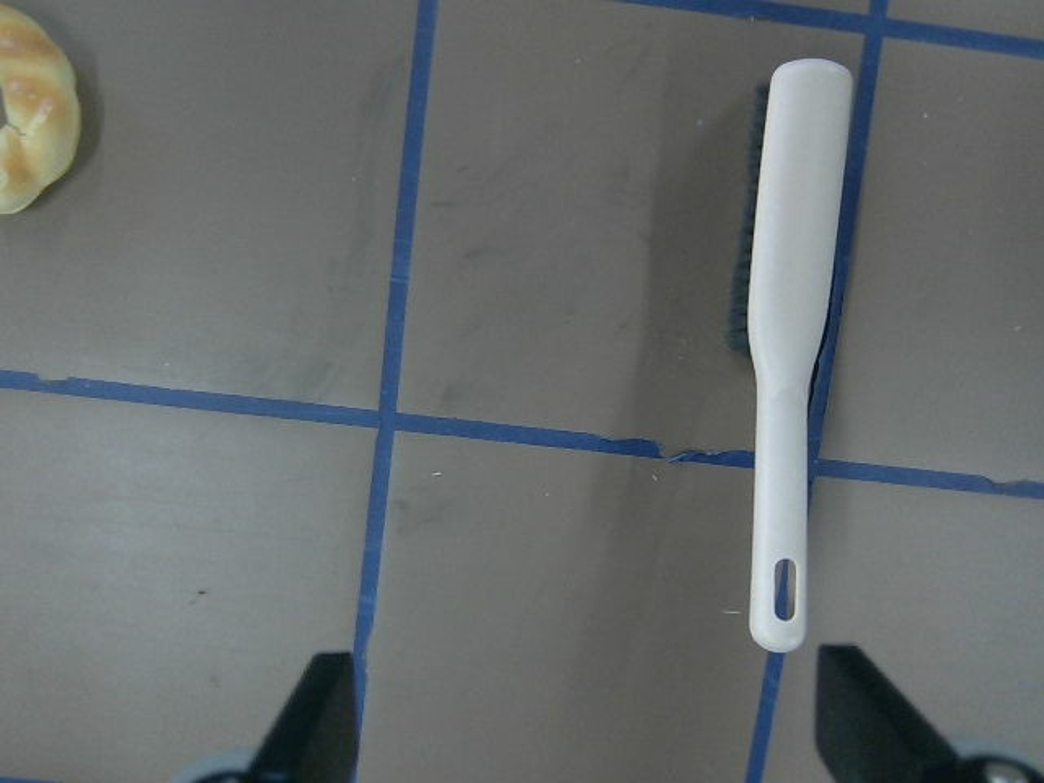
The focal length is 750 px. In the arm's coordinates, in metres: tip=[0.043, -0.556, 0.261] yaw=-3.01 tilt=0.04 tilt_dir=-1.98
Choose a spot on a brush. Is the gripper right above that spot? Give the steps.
Brush: at (788, 256)
Going straight down, the gripper lands at: (538, 468)
Offset right in the picture: about 0.118 m
Offset up in the picture: about 0.109 m
Picture right, in the arm's axes = (cos(yaw), sin(yaw)) = (cos(-3.01), sin(-3.01)) = (-0.991, -0.131)
Picture up, in the arm's axes = (-sin(yaw), cos(yaw)) = (0.131, -0.991)
Move = offset right * picture right + offset up * picture up = 0.118 * (-0.991, -0.131) + 0.109 * (0.131, -0.991) = (-0.103, -0.123) m
Goal = tip + move = (0.043, -0.556) + (-0.103, -0.123) = (-0.060, -0.679) m
Distance to move = sqrt((-0.103)^2 + (-0.123)^2) = 0.160 m
Lined up (within 0.02 m)? 0.160 >= 0.02, so no
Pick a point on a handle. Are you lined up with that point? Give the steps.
Handle: at (780, 441)
Going straight down, the gripper lands at: (538, 468)
Offset right in the picture: about 0.113 m
Offset up in the picture: about 0.022 m
Picture right, in the arm's axes = (cos(yaw), sin(yaw)) = (cos(-3.01), sin(-3.01)) = (-0.991, -0.131)
Picture up, in the arm's axes = (-sin(yaw), cos(yaw)) = (0.131, -0.991)
Move = offset right * picture right + offset up * picture up = 0.113 * (-0.991, -0.131) + 0.022 * (0.131, -0.991) = (-0.109, -0.037) m
Goal = tip + move = (0.043, -0.556) + (-0.109, -0.037) = (-0.066, -0.593) m
Distance to move = sqrt((-0.109)^2 + (-0.037)^2) = 0.115 m
Lined up (within 0.02 m)? 0.115 >= 0.02, so no
